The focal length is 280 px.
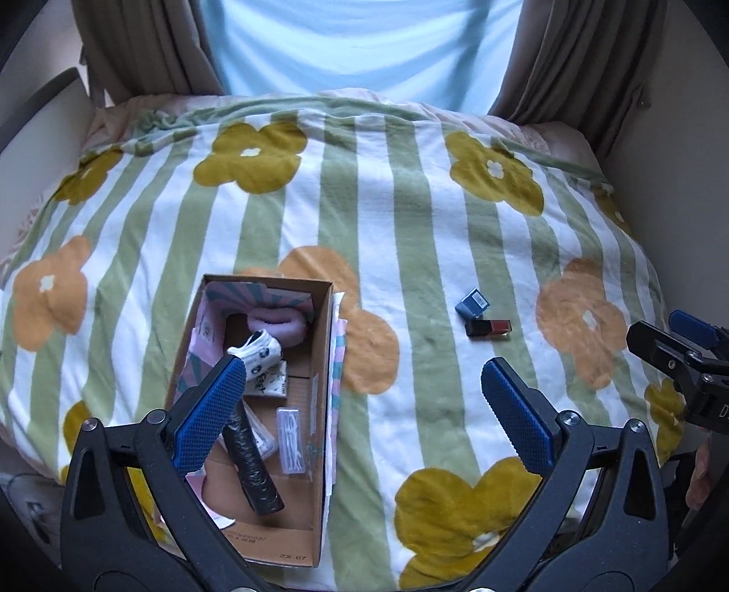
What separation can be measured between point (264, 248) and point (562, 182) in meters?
0.749

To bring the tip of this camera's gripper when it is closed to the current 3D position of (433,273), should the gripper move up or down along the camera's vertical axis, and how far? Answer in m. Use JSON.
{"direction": "up", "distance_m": 0.045}

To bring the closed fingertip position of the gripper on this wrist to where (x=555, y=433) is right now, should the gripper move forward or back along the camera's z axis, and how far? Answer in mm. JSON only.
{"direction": "back", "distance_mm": 72}

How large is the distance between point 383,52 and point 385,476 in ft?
3.787

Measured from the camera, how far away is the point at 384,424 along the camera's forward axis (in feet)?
1.110

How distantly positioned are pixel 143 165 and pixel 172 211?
0.970ft

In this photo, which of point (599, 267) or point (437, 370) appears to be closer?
point (437, 370)

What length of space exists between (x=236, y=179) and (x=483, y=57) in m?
0.979

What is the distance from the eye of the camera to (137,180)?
1.648ft

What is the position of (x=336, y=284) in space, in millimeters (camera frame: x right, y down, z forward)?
(-45, 8, 437)

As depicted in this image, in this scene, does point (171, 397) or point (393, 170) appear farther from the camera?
point (393, 170)

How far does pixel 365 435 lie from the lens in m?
0.324

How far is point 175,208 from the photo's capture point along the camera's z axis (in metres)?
0.440

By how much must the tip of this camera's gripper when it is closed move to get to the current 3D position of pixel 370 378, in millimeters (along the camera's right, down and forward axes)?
(7, 100, 239)

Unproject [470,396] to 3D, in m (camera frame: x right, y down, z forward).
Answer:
(0.155, 0.171, 0.365)

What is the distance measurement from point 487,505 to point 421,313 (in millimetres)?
310

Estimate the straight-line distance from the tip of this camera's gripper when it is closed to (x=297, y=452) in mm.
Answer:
217

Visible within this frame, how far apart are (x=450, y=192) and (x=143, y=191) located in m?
0.674

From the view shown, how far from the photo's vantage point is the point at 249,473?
233 millimetres

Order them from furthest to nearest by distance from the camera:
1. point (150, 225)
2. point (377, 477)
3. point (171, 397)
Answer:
point (150, 225)
point (377, 477)
point (171, 397)

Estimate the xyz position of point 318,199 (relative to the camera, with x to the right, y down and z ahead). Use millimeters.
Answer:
(-85, -147, 499)

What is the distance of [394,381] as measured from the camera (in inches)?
14.63

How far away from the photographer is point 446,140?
616 mm

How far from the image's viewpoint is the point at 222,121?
605 millimetres

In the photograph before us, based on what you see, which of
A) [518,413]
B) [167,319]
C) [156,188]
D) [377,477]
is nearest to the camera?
[518,413]

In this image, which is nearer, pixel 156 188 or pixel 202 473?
pixel 202 473

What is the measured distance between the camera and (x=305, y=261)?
44.7cm
